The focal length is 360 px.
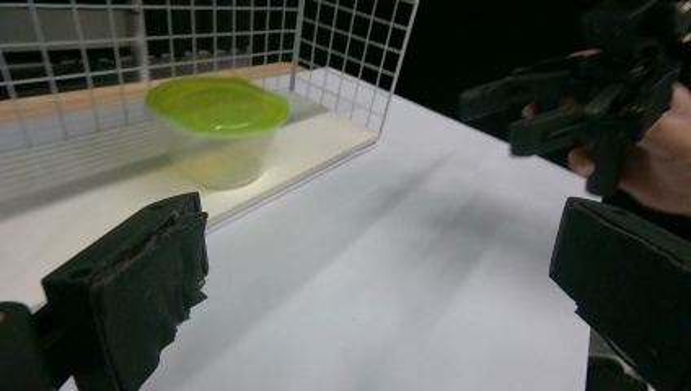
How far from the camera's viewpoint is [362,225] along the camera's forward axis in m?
0.319

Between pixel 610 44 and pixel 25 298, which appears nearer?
pixel 25 298

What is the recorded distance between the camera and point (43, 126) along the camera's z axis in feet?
1.020

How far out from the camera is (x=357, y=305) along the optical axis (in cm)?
24.6

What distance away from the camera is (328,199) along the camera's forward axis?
34.0cm

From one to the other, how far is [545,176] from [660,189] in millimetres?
208

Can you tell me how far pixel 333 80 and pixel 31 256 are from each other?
19.91 inches

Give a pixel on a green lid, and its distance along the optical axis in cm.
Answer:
(217, 101), 29.2 cm

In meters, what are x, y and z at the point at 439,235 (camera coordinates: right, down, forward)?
(0.087, 0.037, 0.331)

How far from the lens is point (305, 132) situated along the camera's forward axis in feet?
1.336

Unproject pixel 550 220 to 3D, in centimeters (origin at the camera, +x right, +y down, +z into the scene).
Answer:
(22.8, 2.8, 39.2)

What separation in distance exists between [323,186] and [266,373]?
19.5 centimetres

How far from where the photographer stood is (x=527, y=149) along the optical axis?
0.224 m

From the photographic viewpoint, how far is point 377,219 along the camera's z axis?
33.1 cm

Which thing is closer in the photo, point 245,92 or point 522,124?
point 522,124

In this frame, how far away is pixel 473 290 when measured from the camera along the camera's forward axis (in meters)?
0.281

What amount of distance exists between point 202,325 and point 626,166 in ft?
1.117

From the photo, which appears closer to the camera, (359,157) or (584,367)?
(584,367)
